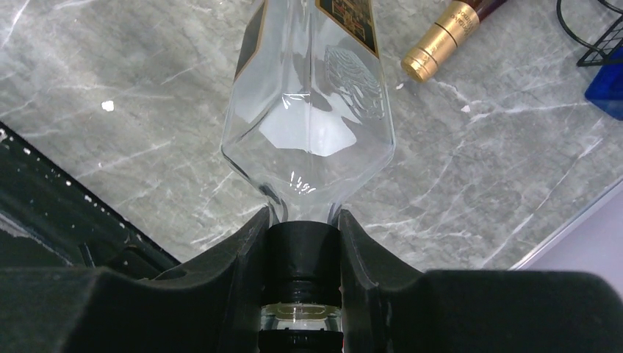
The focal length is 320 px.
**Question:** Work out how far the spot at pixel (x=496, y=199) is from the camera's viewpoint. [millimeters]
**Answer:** 353 mm.

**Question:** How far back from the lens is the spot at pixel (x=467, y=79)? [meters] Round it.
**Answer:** 0.31 m.

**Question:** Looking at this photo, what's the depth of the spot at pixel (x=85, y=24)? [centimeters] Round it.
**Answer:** 26 cm.

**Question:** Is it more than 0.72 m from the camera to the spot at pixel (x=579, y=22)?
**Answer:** Nope.

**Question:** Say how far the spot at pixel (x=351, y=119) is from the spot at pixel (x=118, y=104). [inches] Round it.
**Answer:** 9 in.

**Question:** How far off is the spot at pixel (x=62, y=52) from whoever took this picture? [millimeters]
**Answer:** 261 mm.

